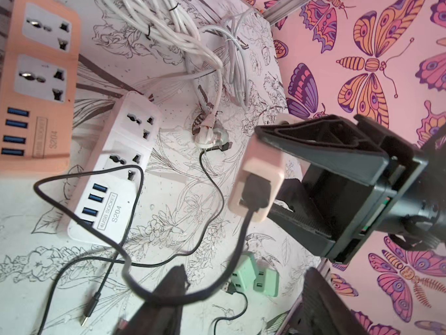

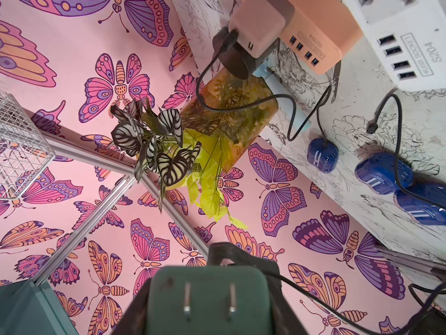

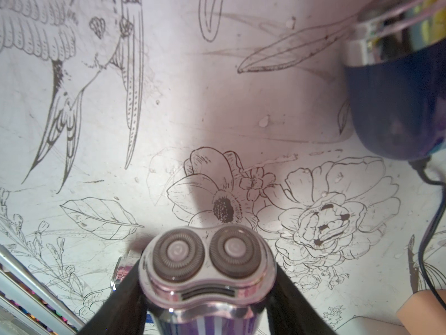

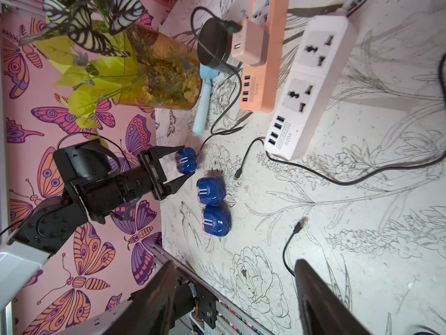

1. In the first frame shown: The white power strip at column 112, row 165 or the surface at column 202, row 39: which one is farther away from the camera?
the surface at column 202, row 39
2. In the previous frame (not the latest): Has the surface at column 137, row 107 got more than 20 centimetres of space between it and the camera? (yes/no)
no
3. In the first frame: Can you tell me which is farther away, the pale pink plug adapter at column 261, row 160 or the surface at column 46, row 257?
the surface at column 46, row 257
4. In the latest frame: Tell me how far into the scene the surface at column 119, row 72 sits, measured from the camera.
36.3 centimetres
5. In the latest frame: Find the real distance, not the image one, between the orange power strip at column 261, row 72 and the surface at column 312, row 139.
11.7 centimetres
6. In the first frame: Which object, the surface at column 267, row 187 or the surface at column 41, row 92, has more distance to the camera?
the surface at column 41, row 92
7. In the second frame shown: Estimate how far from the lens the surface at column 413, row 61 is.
16.7 centimetres
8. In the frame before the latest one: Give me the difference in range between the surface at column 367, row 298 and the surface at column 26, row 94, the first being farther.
11.7 centimetres
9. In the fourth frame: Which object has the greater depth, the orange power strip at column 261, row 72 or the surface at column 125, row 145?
the surface at column 125, row 145
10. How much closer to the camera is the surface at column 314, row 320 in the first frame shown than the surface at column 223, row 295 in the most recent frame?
34.1 centimetres
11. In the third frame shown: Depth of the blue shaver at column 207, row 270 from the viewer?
7.1 centimetres
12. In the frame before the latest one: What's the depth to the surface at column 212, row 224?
14.6 centimetres
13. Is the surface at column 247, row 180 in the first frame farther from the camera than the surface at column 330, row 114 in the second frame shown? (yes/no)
no
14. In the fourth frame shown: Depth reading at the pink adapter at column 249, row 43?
23.5 centimetres
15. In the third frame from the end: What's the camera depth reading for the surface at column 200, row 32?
47.3 centimetres
